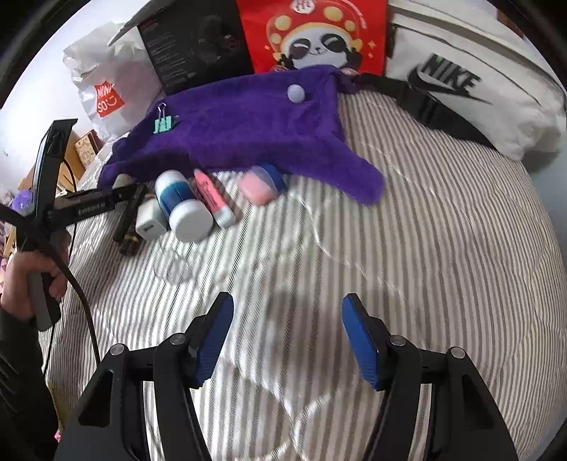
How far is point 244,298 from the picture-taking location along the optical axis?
0.150 meters

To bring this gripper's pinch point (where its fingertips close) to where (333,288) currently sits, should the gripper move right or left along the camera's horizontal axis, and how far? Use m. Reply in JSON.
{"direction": "right", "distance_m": 0.030}

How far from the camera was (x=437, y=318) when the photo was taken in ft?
0.394

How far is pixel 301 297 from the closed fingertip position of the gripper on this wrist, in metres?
0.017

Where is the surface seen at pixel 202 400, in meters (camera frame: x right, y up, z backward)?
(-0.060, -0.112, -0.114)

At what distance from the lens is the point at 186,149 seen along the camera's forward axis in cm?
19.2

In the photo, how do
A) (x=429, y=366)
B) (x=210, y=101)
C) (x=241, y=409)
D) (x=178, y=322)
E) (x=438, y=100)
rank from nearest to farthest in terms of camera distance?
(x=429, y=366) → (x=241, y=409) → (x=178, y=322) → (x=438, y=100) → (x=210, y=101)

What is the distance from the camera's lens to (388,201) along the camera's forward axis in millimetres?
172

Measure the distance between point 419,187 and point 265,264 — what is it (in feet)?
0.514

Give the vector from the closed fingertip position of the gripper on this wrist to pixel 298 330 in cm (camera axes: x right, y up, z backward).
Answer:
(0.6, -2.2, -0.4)

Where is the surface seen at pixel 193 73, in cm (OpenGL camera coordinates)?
(-18.8, 33.2, -30.6)

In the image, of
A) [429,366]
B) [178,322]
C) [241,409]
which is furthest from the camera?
[178,322]

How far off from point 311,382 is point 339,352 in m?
0.026

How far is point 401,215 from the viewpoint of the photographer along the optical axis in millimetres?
164

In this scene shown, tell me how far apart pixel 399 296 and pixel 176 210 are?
7.04 inches

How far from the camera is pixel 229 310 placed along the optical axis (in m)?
0.105

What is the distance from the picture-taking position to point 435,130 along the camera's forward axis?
219mm

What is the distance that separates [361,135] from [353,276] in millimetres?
169

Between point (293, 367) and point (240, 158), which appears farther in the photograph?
point (240, 158)

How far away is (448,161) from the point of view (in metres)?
0.188

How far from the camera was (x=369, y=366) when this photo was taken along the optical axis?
0.063m

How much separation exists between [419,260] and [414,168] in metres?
0.103

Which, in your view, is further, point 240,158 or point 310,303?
point 240,158

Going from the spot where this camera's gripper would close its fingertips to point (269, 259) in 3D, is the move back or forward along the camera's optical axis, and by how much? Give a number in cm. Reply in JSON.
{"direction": "forward", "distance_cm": 3.3}

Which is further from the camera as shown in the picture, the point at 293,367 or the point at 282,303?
the point at 282,303

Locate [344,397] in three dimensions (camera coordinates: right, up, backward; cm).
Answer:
(3.5, -9.8, -10.7)

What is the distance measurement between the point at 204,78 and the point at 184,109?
80mm
